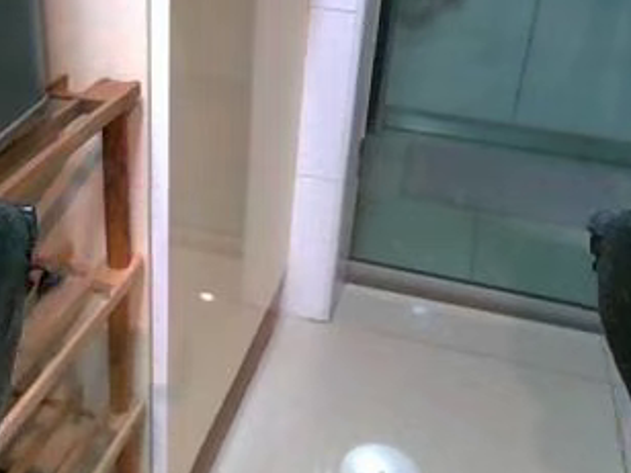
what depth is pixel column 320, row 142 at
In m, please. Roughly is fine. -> about 1.15 metres
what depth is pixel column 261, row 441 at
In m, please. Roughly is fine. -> about 1.08 metres
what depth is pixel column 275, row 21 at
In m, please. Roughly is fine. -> about 0.93 metres
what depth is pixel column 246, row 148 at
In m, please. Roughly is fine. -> about 0.93 metres
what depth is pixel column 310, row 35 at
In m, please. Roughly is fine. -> about 1.08 metres
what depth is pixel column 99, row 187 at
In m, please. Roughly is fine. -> about 0.72 metres
